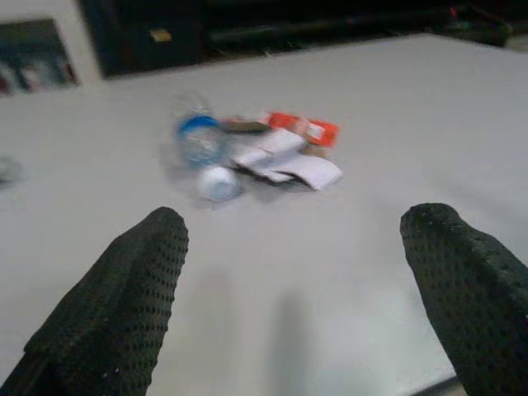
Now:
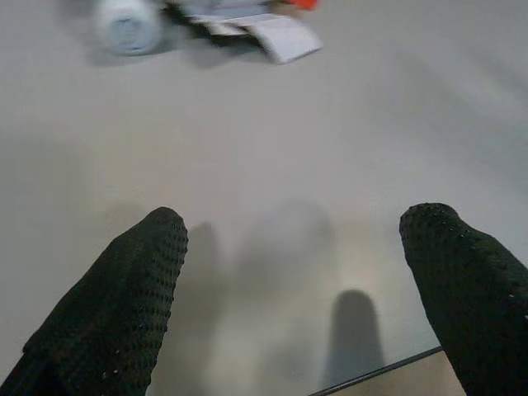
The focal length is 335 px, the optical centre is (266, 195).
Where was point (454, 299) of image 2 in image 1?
on the gripper
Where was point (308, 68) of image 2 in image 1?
[335, 191]
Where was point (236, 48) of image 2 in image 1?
[286, 185]
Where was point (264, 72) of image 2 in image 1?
[307, 198]
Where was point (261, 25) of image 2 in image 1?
[301, 166]
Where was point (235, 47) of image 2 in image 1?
[286, 184]
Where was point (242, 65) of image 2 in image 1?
[292, 196]
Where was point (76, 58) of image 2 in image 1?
[190, 207]
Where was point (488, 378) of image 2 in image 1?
on the gripper
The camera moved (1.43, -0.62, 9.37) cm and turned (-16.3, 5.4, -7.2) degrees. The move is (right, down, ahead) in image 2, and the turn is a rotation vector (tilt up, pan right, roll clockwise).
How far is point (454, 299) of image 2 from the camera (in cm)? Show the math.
Same point in image 1: it moves with the camera, so can't triangulate
Estimated depth: about 7.2 cm
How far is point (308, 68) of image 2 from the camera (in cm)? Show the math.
Same point in image 1: (335, 191)
Lens distortion: small
Corrected for the turn = (335, 191) rotated by (16.3, -5.4, 7.2) degrees = (311, 101)
Disparity in y = 101 - 68 = 33 px
Pixels from centre = 101 - 195 = -94 px
Depth = (focal length * move down - pixels from centre * move ahead) / disparity = (335 * (-0.62) - (-94) * 9.37) / 33 = (-207.7 - (-880.78)) / 33 = 673.08 / 33 = 20.4 cm
